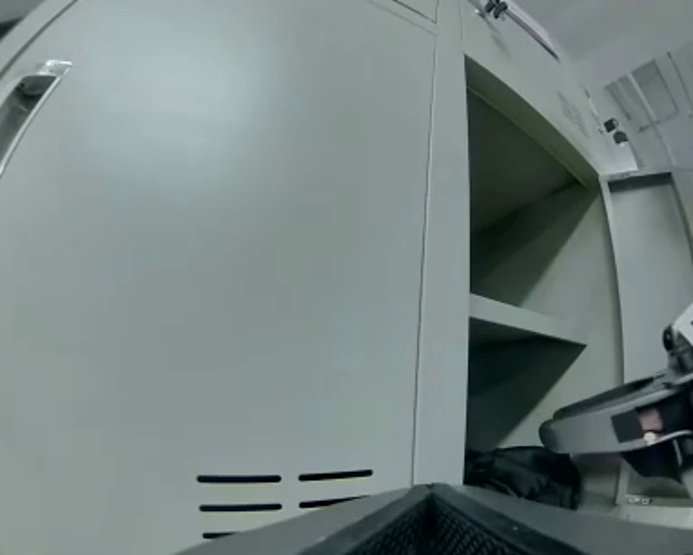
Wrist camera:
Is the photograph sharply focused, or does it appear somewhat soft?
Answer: The image appears somewhat soft, with little fine detail.
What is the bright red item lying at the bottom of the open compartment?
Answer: The item there is black, not red.
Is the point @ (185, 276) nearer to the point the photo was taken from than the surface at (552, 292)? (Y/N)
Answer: Y.
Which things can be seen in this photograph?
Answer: Pale metal lockers, a shelf, a dark item, gripper parts
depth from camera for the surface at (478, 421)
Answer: 392 millimetres.
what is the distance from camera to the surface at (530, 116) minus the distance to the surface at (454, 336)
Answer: 113 millimetres.
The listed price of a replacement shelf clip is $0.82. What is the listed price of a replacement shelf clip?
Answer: $0.82
